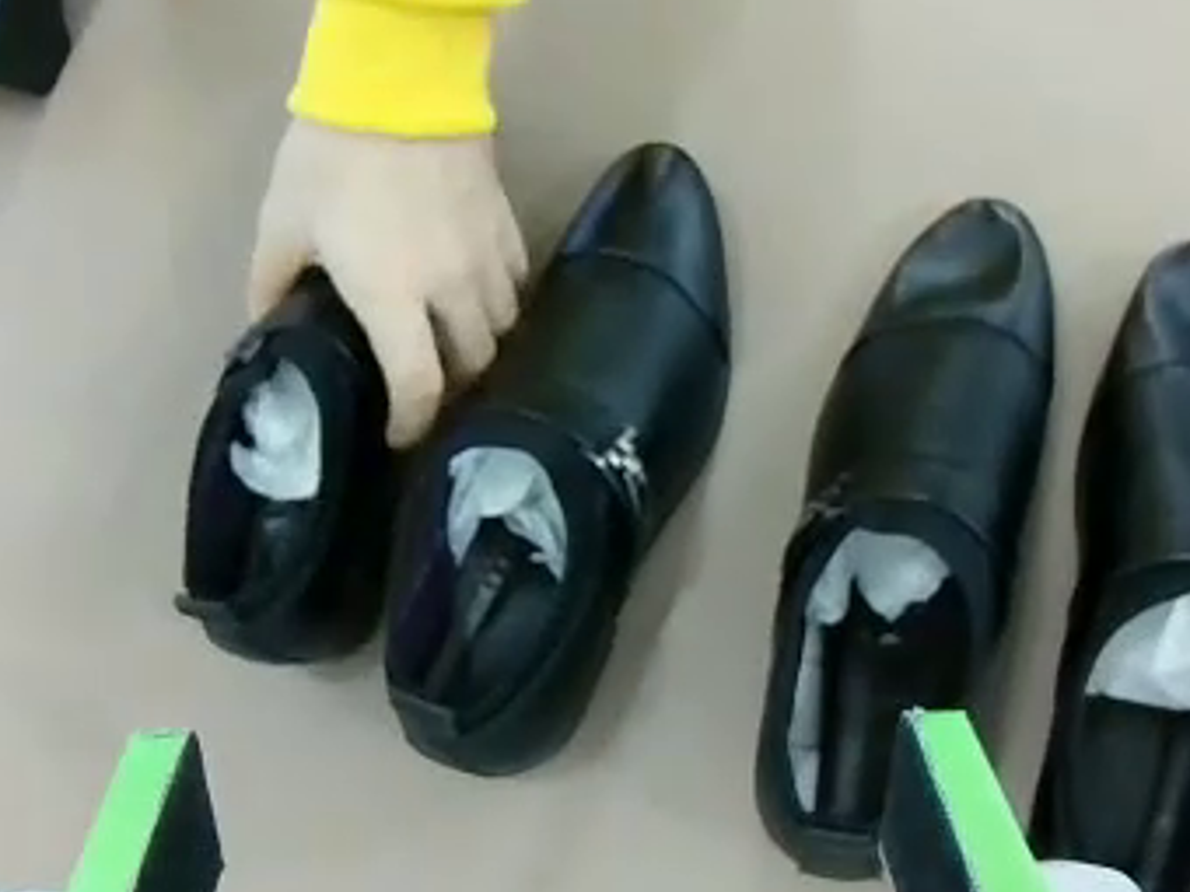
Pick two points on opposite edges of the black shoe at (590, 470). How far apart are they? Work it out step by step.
True span ≈ 9.4 cm
Edges: (457, 407), (675, 511)
Span in pixels = √((675 - 457)² + (511 - 407)²) = 242 px
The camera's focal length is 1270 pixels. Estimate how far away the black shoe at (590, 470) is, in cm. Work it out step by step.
Depth = focal length × true span / span in pixels = 1270 × 9.4 / 242 = 49.3 cm
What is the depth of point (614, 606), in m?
0.467
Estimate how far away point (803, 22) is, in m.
0.574
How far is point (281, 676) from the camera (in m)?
0.549
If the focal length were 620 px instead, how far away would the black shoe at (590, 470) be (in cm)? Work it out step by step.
Depth = focal length × true span / span in pixels = 620 × 9.4 / 242 = 24.1 cm
